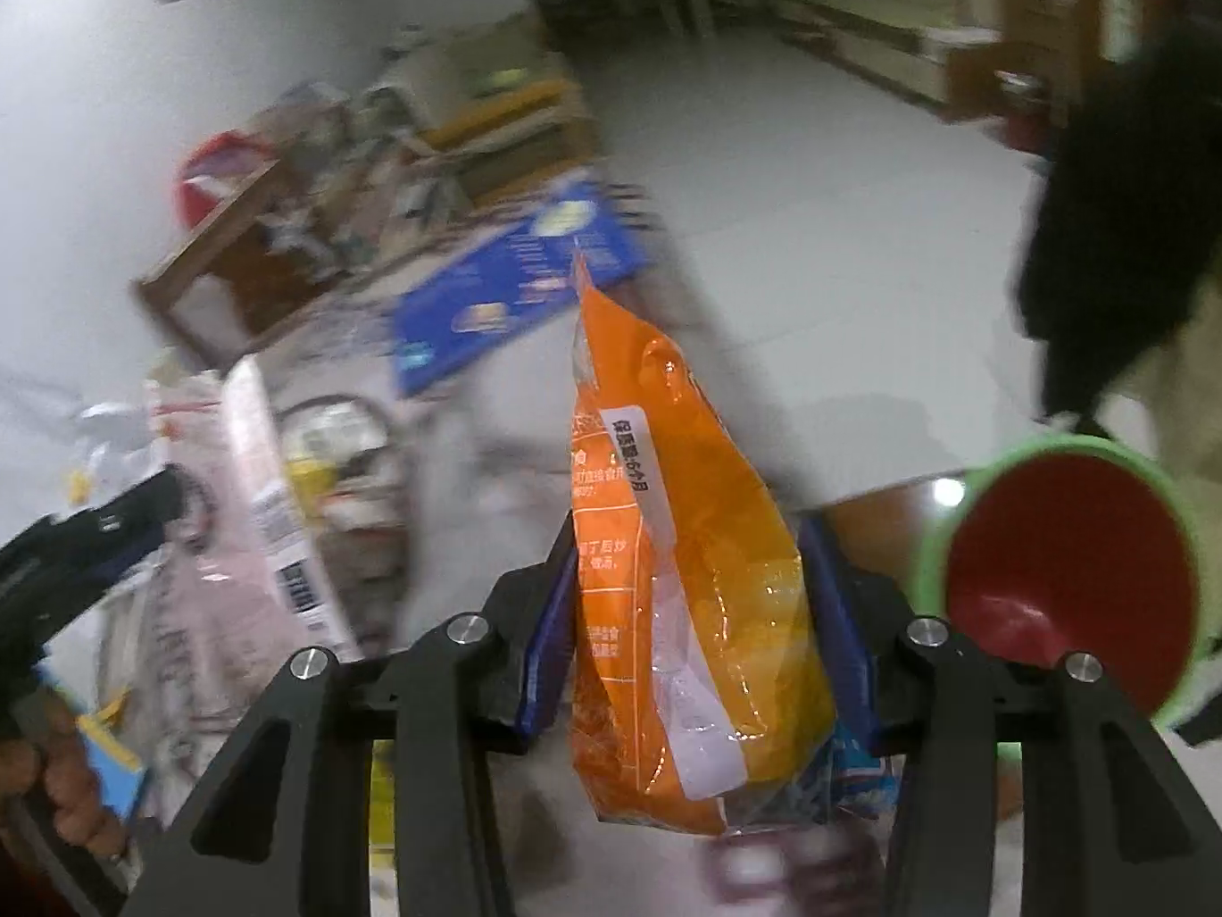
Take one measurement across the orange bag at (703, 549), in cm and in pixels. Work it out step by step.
Real size ≈ 4.3 cm
Endpoints: (579, 549), (796, 549)
Apparent size = 796 - 579 = 217 px
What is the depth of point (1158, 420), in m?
0.44
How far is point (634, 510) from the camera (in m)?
0.10
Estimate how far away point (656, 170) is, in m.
2.22
